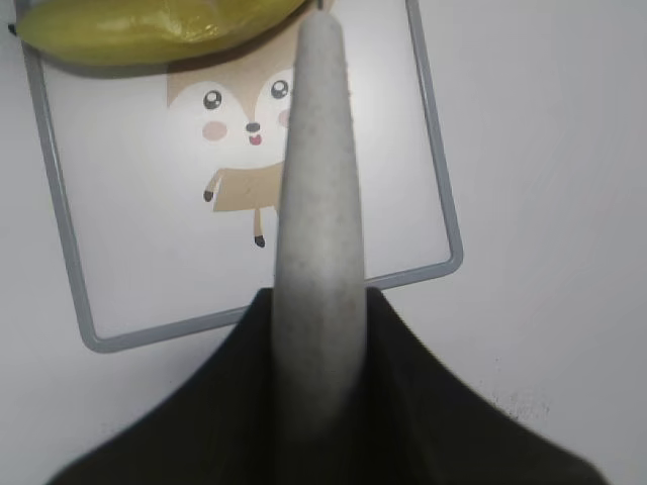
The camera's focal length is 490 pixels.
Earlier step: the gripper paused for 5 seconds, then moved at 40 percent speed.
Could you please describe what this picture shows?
A yellow banana lies at the top of a white board with a grey border and a cartoon animal on it, while a long grey gripper part reaches over the board from a dark base at the bottom.
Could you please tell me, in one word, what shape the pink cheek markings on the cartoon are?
Round
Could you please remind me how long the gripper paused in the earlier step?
5 seconds
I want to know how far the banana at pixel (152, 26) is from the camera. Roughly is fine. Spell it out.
Twenty-five centimetres.
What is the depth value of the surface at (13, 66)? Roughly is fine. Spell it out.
Twenty-eight centimetres.
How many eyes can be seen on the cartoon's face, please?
Two eyes
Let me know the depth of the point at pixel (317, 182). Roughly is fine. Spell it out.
Ten centimetres.
